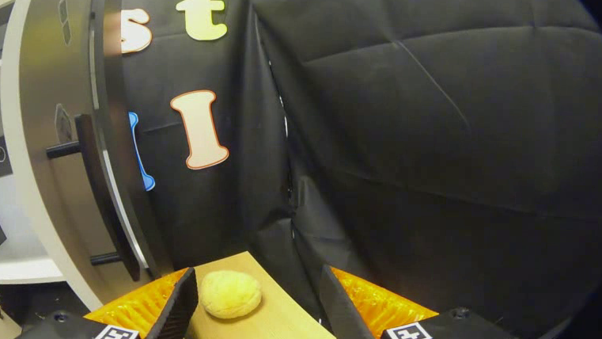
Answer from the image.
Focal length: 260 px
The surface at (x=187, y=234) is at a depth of 83.4 cm.
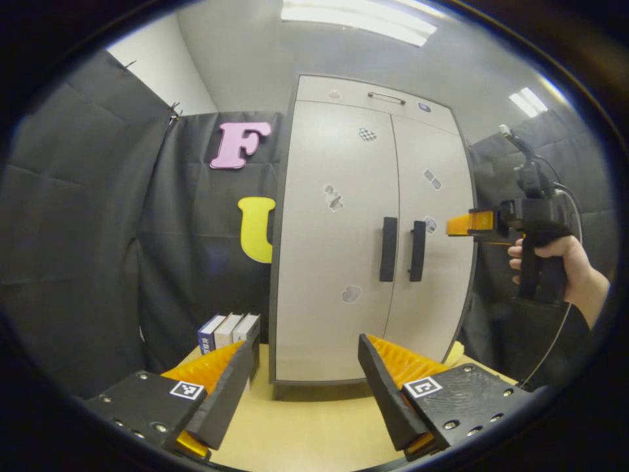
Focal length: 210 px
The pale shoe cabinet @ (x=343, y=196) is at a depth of 43.6 cm.
